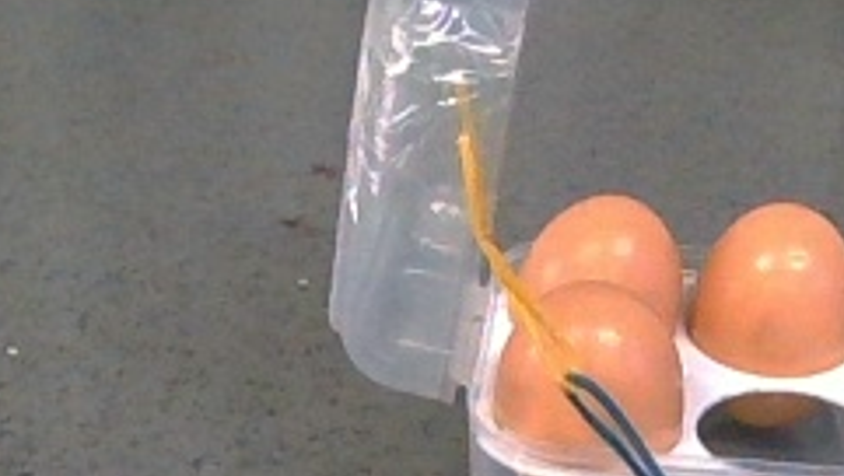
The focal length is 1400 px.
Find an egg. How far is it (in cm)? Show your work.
Position in the image: (604, 236)
Endpoints: (540, 234), (682, 269)
Span in the image = √((682 - 540)² + (269 - 234)²) = 146 px
Real span ≈ 3.6 cm
Depth = focal length × real span / span in the image = 1400 × 3.6 / 146 = 34.5 cm
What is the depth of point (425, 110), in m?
0.270
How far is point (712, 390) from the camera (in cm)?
31.9
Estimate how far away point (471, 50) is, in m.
0.262
